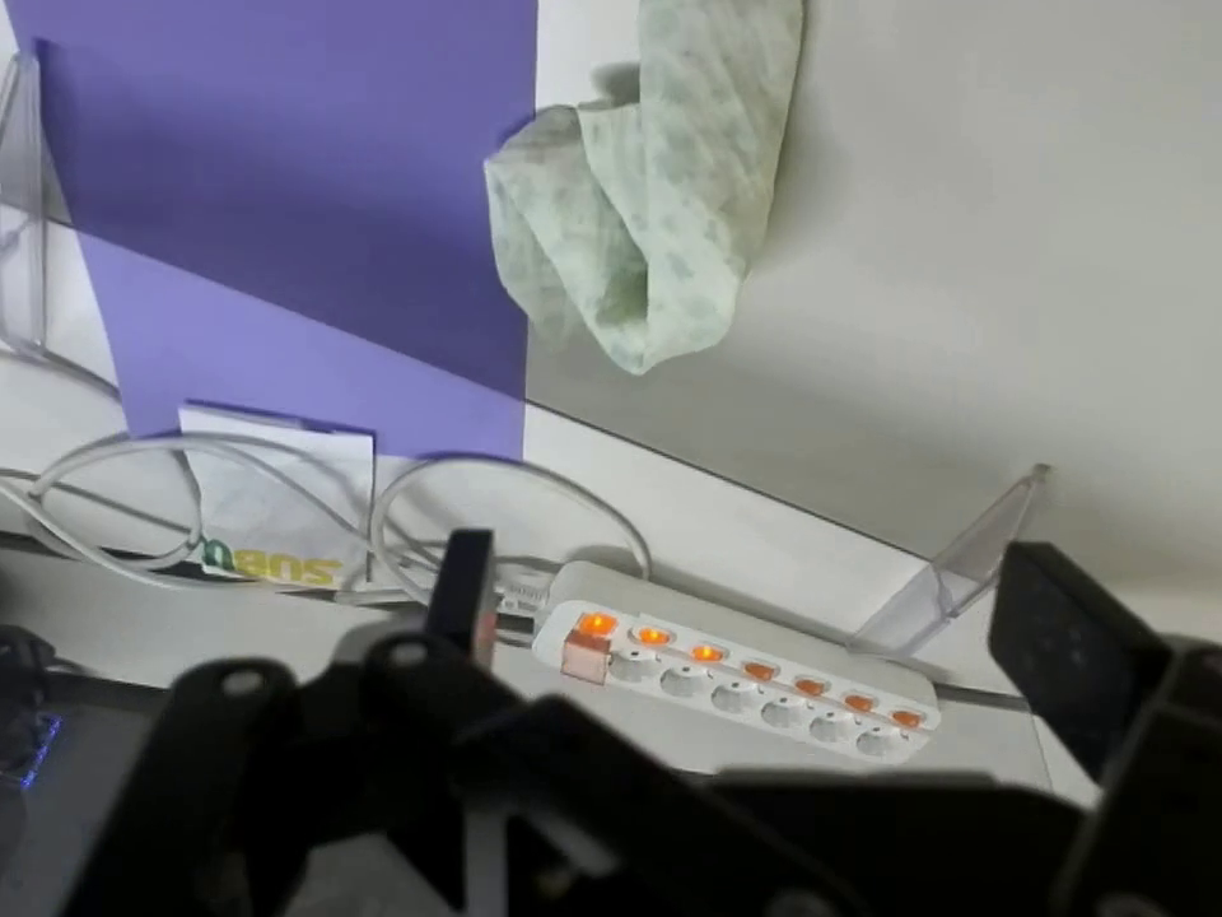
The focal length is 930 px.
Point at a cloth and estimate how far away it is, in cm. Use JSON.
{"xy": [629, 186], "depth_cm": 44.0}
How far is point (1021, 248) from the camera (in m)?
0.496
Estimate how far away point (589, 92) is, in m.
0.457
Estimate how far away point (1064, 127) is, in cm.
45.4
